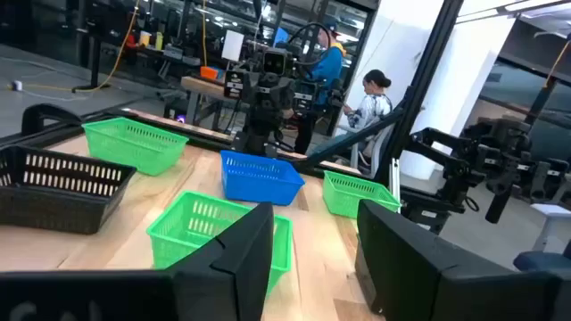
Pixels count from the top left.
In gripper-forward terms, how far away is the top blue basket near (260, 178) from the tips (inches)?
15.2 inches forward.

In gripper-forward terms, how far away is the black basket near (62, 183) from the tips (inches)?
10.4 inches forward.

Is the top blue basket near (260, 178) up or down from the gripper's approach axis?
It's down.

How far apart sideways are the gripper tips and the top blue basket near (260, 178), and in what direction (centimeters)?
Looks like 6.1 centimeters left.

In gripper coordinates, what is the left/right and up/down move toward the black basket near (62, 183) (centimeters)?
The gripper should go 32.3 centimeters left and 10.5 centimeters down.

